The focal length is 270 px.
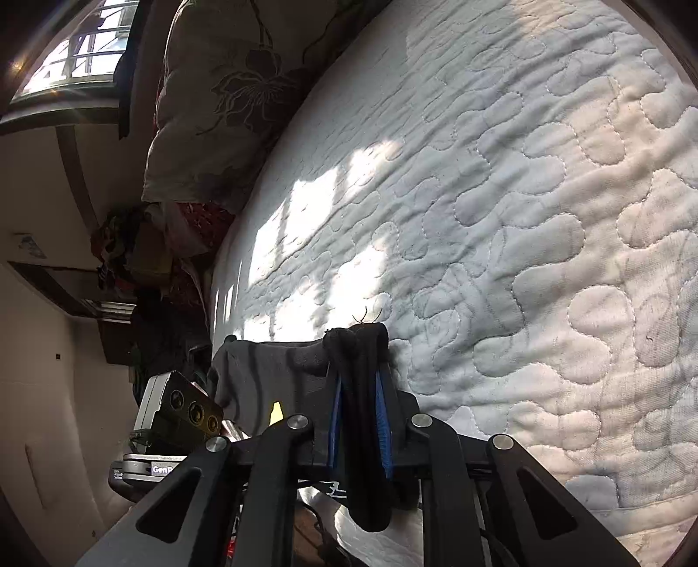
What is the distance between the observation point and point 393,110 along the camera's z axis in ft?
0.459

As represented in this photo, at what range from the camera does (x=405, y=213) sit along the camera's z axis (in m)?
0.128

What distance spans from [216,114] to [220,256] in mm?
517

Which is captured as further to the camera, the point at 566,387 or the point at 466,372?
the point at 466,372

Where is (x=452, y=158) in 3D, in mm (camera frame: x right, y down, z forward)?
(44, -64, 103)

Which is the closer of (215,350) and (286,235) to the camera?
(286,235)

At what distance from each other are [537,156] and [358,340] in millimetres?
111

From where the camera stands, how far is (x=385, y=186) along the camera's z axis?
14.2 centimetres

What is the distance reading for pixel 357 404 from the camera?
114mm

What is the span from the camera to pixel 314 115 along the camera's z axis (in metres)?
0.251

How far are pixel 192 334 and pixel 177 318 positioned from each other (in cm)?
14.3

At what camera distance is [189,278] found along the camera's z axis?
40.66 inches

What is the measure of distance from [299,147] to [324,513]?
372 millimetres

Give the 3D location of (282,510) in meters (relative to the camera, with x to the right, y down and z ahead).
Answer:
(-0.017, 0.048, 0.045)

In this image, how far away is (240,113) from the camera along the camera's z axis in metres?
0.310

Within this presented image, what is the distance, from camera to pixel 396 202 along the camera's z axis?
13.4 centimetres

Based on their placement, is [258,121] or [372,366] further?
[258,121]
